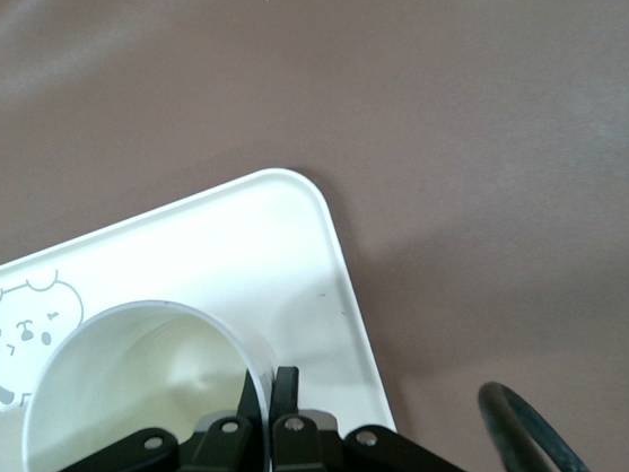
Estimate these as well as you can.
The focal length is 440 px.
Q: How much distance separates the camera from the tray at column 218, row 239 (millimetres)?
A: Around 276 mm.
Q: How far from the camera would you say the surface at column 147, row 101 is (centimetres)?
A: Around 28.7 cm.
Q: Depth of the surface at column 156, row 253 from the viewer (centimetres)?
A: Around 28.5 cm.
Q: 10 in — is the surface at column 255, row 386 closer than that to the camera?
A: Yes.
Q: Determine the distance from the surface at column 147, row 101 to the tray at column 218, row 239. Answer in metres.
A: Around 0.106 m.
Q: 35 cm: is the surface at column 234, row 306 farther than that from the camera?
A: No.
